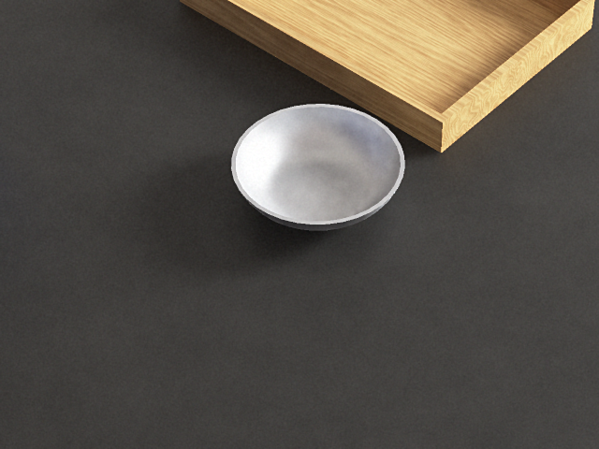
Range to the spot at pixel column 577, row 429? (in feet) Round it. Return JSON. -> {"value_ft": 4}
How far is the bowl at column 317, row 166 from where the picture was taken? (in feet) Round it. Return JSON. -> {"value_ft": 5}
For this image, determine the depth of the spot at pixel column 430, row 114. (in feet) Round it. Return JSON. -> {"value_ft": 5}
